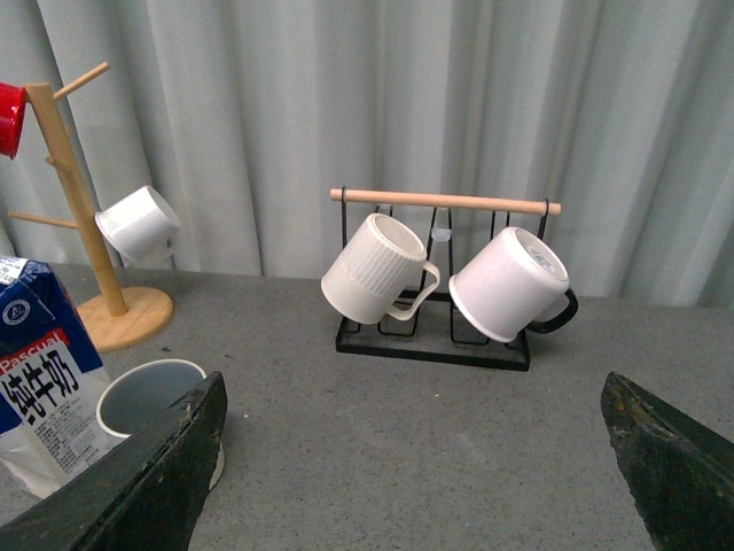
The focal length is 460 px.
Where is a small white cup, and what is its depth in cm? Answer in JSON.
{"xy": [383, 257], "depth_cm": 45.6}
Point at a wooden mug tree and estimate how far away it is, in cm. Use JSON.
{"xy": [120, 318], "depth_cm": 58.9}
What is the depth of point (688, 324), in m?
0.60
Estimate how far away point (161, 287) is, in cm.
67.5
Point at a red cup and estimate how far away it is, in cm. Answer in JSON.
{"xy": [12, 96], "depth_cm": 41.3}
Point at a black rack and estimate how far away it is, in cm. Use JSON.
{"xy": [460, 344], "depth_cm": 55.2}
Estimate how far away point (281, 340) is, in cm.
56.7
